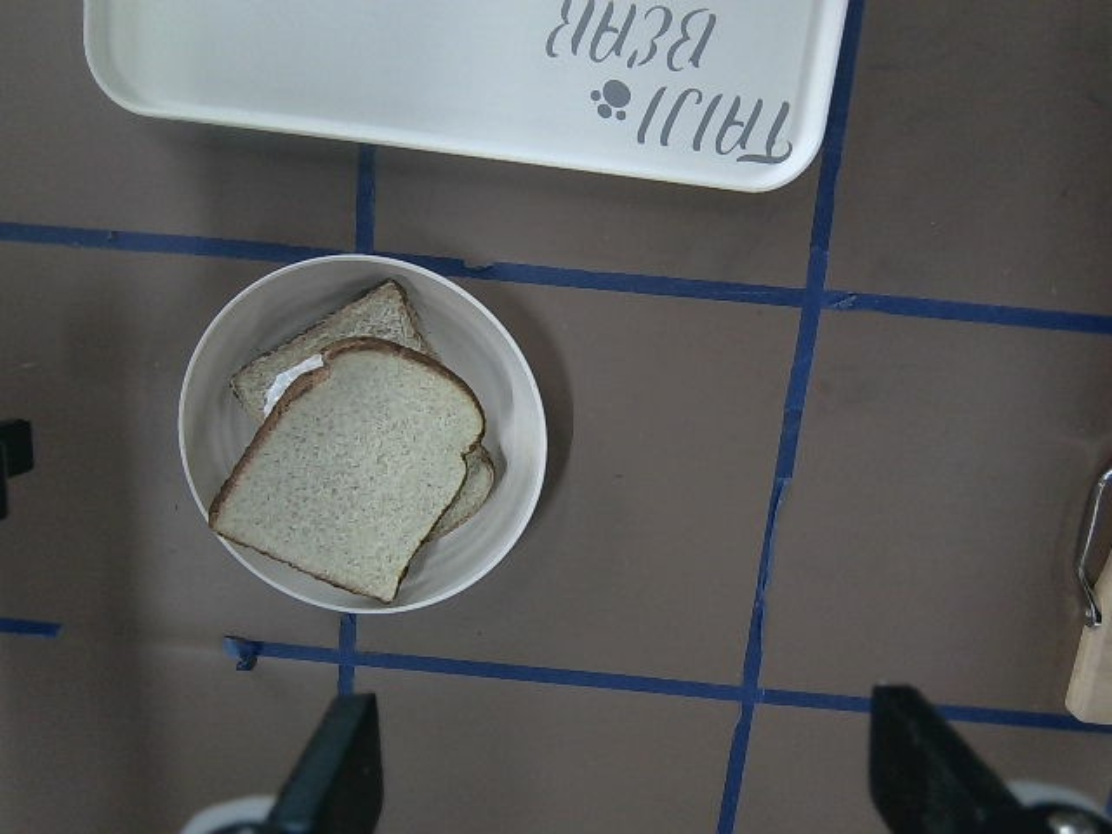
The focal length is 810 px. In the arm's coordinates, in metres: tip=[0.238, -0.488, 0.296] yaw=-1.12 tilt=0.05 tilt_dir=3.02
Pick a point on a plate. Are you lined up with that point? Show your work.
Plate: at (296, 296)
Spot straight below the gripper: (595, 438)
Offset right in the image ≈ -0.158 m
Offset up in the image ≈ 0.084 m
Image right, in the arm's axes = (cos(yaw), sin(yaw)) = (cos(-1.12), sin(-1.12)) = (0.436, -0.900)
Image up, in the arm's axes = (-sin(yaw), cos(yaw)) = (0.900, 0.436)
Move = offset right × image right + offset up × image up = -0.158 × (0.436, -0.900) + 0.084 × (0.900, 0.436) = (0.007, 0.179) m
Target = tip + move = (0.238, -0.488) + (0.007, 0.179) = (0.245, -0.309) m
Length of the move = √(0.007² + 0.179²) = 0.179 m
Lined up (within 0.02 m)? 0.179 ≥ 0.02, so no
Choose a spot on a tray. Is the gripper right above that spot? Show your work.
Tray: at (708, 91)
Spot straight below the gripper: (595, 438)
Offset right in the image ≈ 0.061 m
Offset up in the image ≈ 0.183 m
Image right, in the arm's axes = (cos(yaw), sin(yaw)) = (cos(-1.12), sin(-1.12)) = (0.436, -0.900)
Image up, in the arm's axes = (-sin(yaw), cos(yaw)) = (0.900, 0.436)
Move = offset right × image right + offset up × image up = 0.061 × (0.436, -0.900) + 0.183 × (0.900, 0.436) = (0.191, 0.025) m
Target = tip + move = (0.238, -0.488) + (0.191, 0.025) = (0.429, -0.463) m
Length of the move = √(0.191² + 0.025²) = 0.193 m
Lined up (within 0.02 m)? 0.193 ≥ 0.02, so no
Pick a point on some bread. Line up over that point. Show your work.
Bread: at (353, 468)
Spot straight below the gripper: (595, 438)
Offset right in the image ≈ -0.127 m
Offset up in the image ≈ -0.005 m
Image right, in the arm's axes = (cos(yaw), sin(yaw)) = (cos(-1.12), sin(-1.12)) = (0.436, -0.900)
Image up, in the arm's axes = (-sin(yaw), cos(yaw)) = (0.900, 0.436)
Move = offset right × image right + offset up × image up = -0.127 × (0.436, -0.900) + (-0.005) × (0.900, 0.436) = (-0.060, 0.112) m
Target = tip + move = (0.238, -0.488) + (-0.060, 0.112) = (0.178, -0.376) m
Length of the move = √((-0.060)² + 0.112²) = 0.127 m
Lined up already (within 0.02 m)? 0.127 ≥ 0.02, so no
